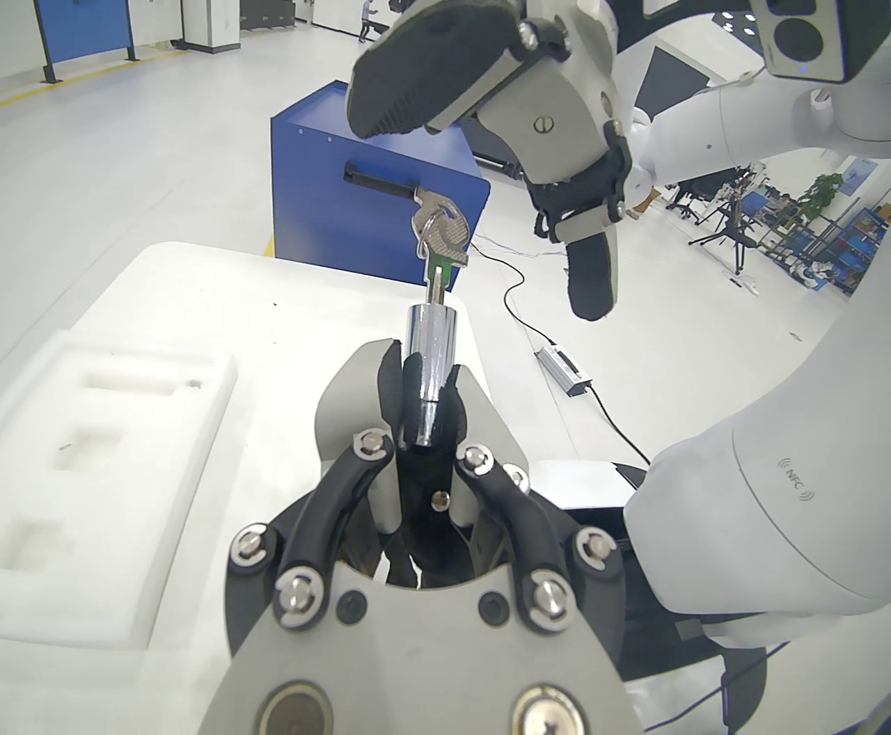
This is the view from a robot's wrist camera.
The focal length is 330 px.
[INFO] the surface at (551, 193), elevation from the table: 34.0 cm.
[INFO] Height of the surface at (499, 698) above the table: 31.5 cm.
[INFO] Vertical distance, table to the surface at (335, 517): 29.9 cm.
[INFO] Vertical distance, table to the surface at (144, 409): 2.6 cm.
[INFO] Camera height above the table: 37.6 cm.
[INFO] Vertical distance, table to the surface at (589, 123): 37.2 cm.
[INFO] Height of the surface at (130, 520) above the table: 3.2 cm.
